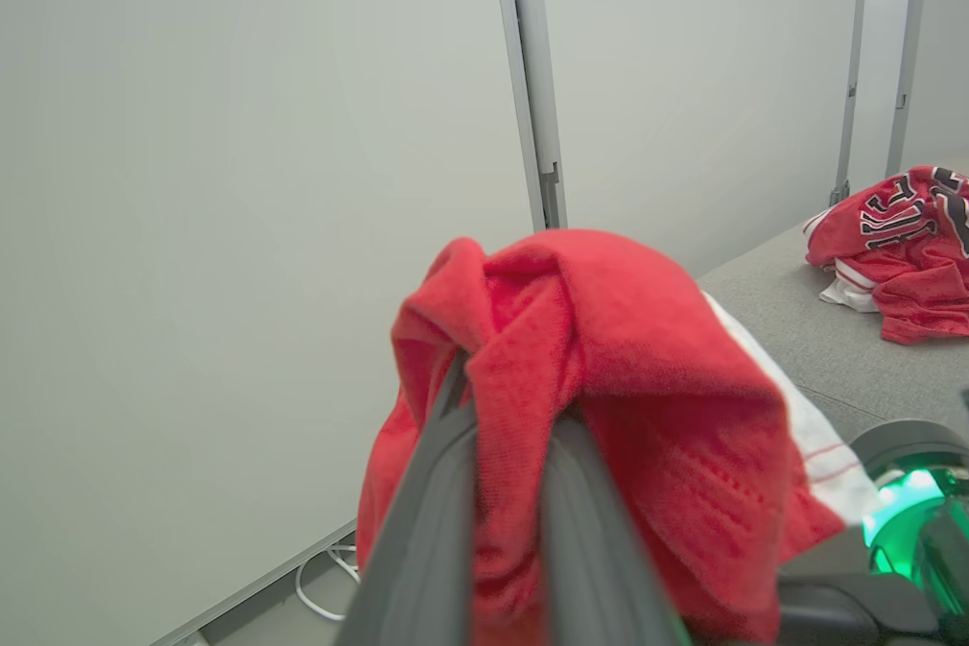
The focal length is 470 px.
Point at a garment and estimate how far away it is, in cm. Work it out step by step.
Pixel: (911, 240)
Opposite edges: (884, 180), (940, 336)
Size in the image = √((940 − 884)² + (336 − 180)²) = 166 px
Actual size ≈ 15.6 cm
Distance from the camera = focal length × actual size ÷ size in the image = 470 × 15.6 ÷ 166 = 44.2 cm
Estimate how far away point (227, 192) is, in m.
0.509
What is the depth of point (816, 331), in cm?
46.3
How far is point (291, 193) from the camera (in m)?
0.547
